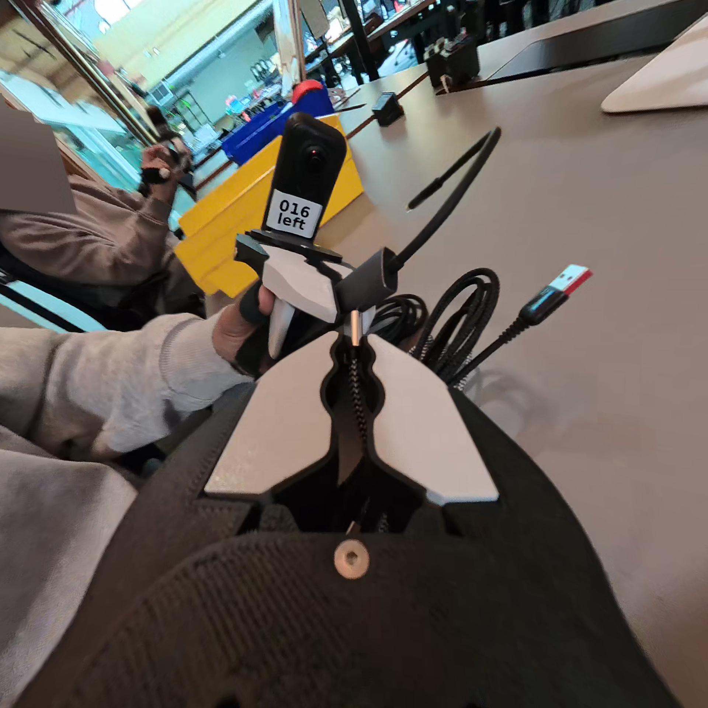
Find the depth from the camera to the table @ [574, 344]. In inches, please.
6.7 inches
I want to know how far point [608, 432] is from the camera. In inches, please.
5.5 inches
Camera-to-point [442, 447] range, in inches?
3.0 inches
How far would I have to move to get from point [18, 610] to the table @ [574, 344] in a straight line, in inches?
15.0 inches
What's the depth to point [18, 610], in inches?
7.5 inches
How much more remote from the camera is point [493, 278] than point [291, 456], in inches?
3.4 inches
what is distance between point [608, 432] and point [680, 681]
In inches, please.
3.2 inches
